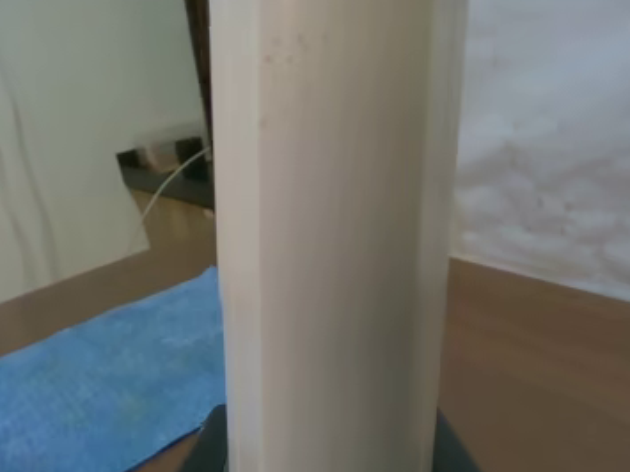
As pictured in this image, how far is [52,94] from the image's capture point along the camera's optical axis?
163.0cm

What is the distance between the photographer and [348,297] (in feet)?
0.21

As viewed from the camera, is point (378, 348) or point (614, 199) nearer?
point (378, 348)

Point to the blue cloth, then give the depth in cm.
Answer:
[96,401], 51.7 cm

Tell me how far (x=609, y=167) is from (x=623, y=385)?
0.19m

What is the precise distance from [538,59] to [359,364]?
1.702ft

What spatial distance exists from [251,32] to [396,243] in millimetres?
27

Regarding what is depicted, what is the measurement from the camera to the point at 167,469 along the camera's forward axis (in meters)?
0.41

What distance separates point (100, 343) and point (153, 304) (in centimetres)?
8.9

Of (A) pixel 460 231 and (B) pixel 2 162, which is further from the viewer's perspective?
(B) pixel 2 162

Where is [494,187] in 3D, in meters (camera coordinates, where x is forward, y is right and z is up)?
(0.596, 0.185, 0.050)

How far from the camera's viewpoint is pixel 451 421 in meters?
0.41

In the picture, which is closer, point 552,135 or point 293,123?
point 293,123

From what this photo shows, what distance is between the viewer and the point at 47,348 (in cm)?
64.3

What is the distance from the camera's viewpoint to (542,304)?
0.53m

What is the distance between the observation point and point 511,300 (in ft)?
1.81

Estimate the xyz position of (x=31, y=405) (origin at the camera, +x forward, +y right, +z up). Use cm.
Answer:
(53.2, -25.9, -15.5)

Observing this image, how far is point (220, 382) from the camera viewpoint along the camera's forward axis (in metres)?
0.51
